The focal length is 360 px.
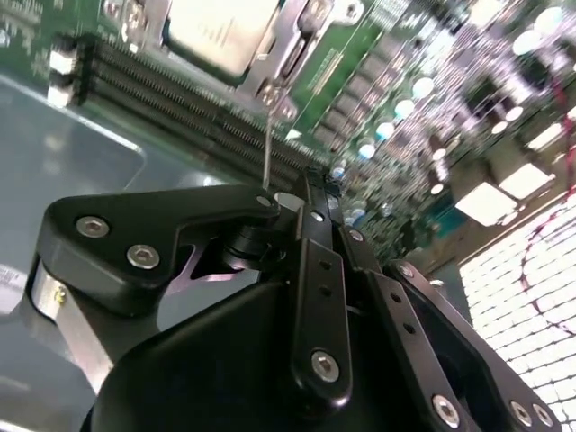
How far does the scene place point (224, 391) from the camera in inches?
2.29

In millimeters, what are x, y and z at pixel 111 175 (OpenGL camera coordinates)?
(-92, 20, -187)

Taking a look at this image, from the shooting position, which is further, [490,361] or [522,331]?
[522,331]

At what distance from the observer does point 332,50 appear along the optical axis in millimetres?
162

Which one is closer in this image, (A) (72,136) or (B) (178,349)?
(B) (178,349)

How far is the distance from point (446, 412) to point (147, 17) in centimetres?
18.1

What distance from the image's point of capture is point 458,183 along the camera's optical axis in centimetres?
18.1

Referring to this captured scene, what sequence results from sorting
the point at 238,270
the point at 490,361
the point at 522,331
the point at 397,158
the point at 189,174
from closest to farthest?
the point at 490,361, the point at 238,270, the point at 522,331, the point at 397,158, the point at 189,174

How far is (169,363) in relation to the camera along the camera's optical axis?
5.8cm

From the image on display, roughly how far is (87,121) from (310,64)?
13.0 centimetres

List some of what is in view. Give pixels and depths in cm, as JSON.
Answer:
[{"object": "cpu", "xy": [220, 31], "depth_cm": 15.6}, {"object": "motherboard", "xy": [396, 100], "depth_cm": 17.0}, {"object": "vent grille", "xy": [522, 261], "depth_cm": 15.7}, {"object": "thin upright locking lever", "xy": [267, 145], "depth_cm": 19.9}]

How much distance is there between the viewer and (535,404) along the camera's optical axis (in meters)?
0.081

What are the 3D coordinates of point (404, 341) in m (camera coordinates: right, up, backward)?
(0.025, -0.027, -0.076)

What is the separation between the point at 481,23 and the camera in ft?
0.428

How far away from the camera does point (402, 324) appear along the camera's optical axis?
82 millimetres

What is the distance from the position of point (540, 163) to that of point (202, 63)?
0.162m

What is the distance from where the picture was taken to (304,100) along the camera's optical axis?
0.591 feet

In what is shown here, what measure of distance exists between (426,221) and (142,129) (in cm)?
17.7
